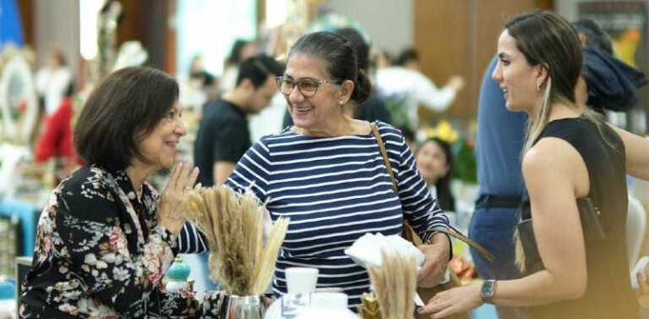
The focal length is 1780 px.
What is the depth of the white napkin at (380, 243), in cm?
315.8
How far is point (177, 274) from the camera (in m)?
3.860
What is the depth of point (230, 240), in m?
3.173
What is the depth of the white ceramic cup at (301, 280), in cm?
309.9
